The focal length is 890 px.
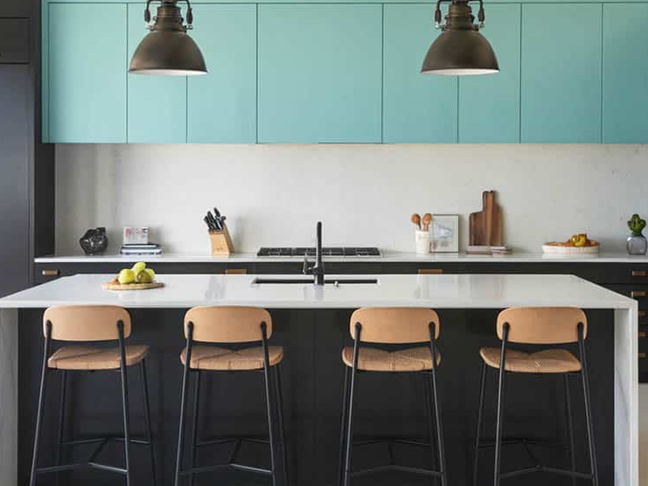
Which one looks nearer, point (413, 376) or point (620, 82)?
point (413, 376)

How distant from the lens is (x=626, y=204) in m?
6.84

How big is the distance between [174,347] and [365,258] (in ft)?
7.83

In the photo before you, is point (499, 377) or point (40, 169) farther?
point (40, 169)

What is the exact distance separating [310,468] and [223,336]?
2.91 feet

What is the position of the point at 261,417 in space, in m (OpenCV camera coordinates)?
(-0.29, 0.82, 4.20)

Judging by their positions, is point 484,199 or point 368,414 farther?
point 484,199

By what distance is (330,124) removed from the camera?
6.43 meters

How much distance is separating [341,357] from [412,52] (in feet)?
9.76

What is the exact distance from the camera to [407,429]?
4182 mm

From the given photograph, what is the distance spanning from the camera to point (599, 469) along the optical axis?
13.7ft

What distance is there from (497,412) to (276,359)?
1.04 m

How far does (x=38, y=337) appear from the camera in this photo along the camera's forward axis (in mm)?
4222

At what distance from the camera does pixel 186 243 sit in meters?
6.89

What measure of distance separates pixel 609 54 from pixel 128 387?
4192 millimetres

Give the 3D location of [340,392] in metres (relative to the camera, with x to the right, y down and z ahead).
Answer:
(0.08, 0.70, 4.18)

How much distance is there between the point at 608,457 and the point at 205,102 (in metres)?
3.72

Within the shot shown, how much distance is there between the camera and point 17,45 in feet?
20.5

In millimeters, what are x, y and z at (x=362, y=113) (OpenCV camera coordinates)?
(278, -939, 6412)

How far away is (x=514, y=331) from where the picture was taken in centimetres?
368

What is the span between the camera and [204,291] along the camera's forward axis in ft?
13.7
